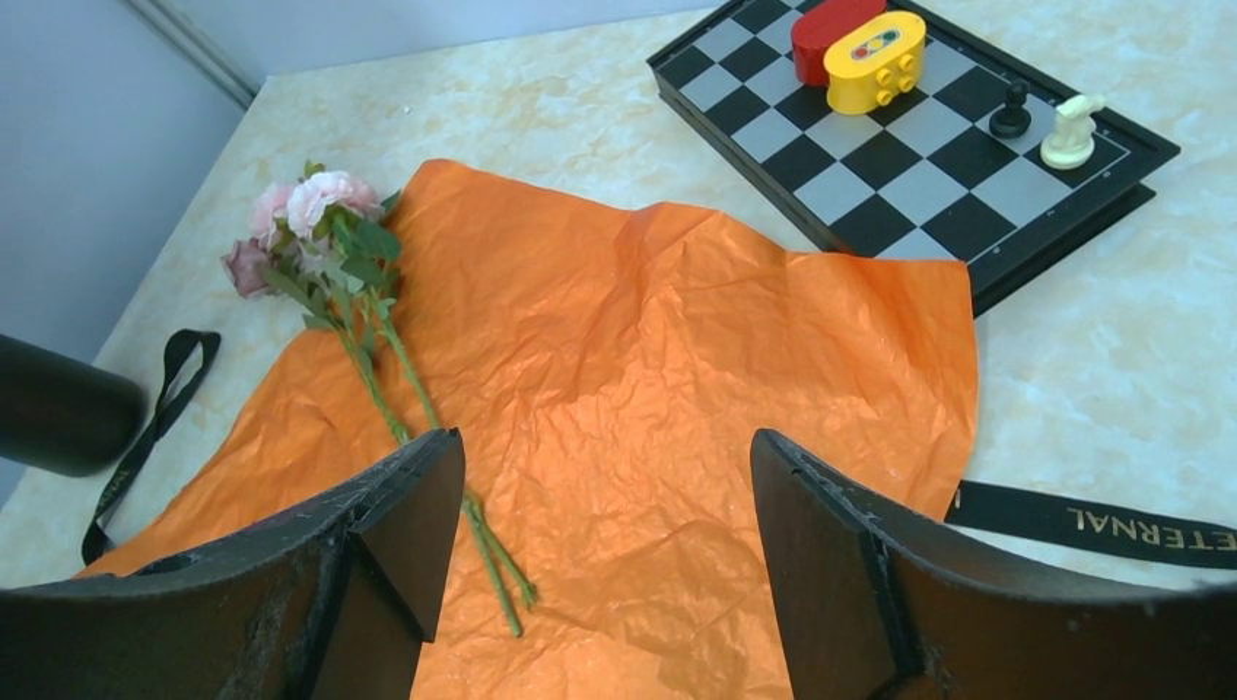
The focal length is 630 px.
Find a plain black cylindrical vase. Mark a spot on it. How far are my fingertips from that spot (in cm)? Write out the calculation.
Where the fingertips would meet: pixel (602, 441), depth ≈ 14.9 cm
Plain black cylindrical vase: pixel (70, 404), depth ≈ 53.8 cm
Forward = object depth - fingertip depth = 53.8 - 14.9 = 38.9 cm
Right of the fingertips ≈ -47.0 cm
Down from the fingertips ≈ 2.3 cm
Straight-line distance = sqrt(forward^2 + right^2 + down^2) = sqrt(38.9^2 + (-47.0)^2 + 2.3^2) = 61.1 cm
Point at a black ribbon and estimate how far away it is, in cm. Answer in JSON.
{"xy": [187, 339], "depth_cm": 59.4}
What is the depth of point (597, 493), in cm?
39.6
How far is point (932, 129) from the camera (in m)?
0.39
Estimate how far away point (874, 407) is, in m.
0.35
